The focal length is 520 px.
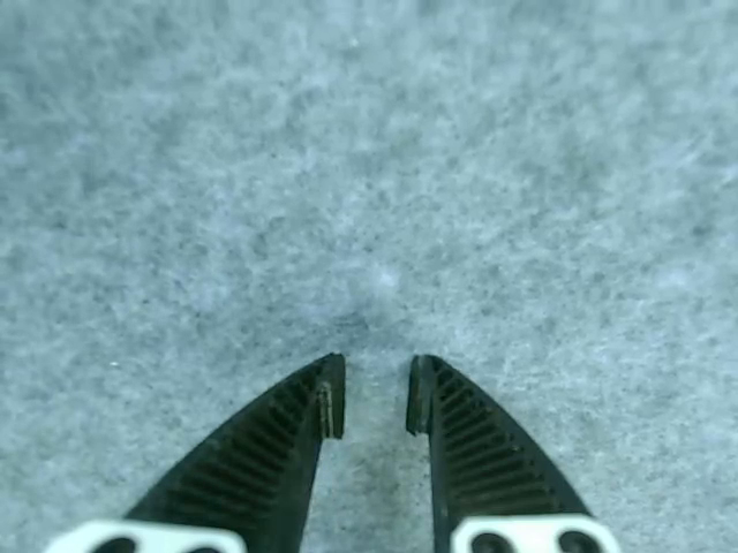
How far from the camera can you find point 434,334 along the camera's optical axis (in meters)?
0.119

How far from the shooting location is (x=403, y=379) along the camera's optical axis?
125 millimetres

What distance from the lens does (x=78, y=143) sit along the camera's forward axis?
0.101m

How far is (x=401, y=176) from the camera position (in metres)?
0.102

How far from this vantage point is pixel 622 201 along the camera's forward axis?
10.5cm

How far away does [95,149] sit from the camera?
0.334 feet

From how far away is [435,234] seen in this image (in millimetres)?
107

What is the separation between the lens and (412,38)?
0.301 feet

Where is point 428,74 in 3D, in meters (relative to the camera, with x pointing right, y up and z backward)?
(0.008, 0.037, -0.094)

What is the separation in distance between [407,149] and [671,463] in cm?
10.6

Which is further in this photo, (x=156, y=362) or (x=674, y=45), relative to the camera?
(x=156, y=362)

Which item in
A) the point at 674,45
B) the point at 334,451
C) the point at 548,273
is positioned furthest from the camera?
the point at 334,451

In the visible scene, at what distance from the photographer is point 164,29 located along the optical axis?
93 mm

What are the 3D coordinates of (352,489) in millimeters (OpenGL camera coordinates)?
(-8, -57, -140)

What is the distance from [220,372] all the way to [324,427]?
0.030 meters

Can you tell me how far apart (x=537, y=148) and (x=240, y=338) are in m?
0.076

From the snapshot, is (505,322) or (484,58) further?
(505,322)

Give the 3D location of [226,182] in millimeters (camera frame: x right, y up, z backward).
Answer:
(-31, 19, -104)

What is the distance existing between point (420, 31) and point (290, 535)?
8.9cm

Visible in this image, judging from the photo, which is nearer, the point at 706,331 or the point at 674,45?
the point at 674,45

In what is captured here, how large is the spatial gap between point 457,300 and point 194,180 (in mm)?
60

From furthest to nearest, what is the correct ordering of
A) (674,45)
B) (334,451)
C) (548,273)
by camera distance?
(334,451), (548,273), (674,45)

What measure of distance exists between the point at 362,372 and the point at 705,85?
0.297ft
